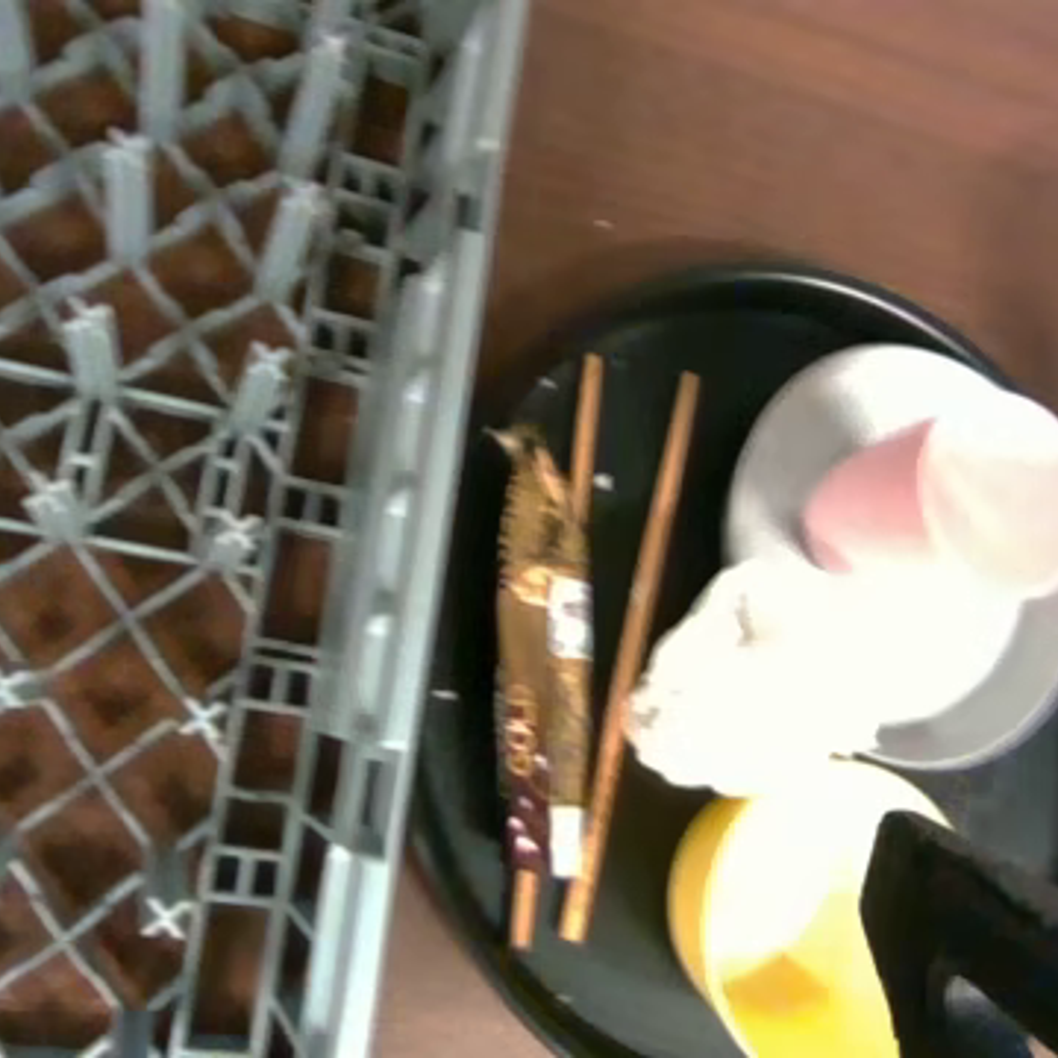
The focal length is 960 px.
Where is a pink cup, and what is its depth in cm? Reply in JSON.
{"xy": [965, 498], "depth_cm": 34.7}
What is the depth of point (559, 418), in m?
0.401
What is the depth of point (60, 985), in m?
0.323
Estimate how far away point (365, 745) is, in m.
0.282
